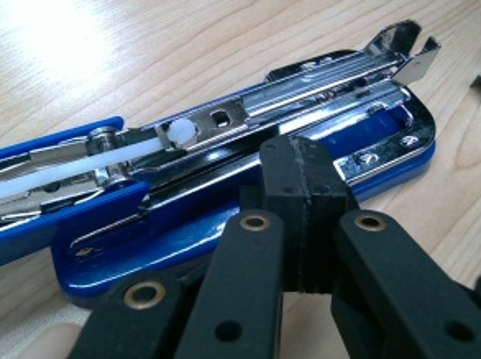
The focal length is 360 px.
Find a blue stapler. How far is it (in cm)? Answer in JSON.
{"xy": [115, 194], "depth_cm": 8.5}
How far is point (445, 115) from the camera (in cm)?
15.1
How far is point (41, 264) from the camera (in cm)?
10.5
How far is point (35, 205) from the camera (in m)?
0.082
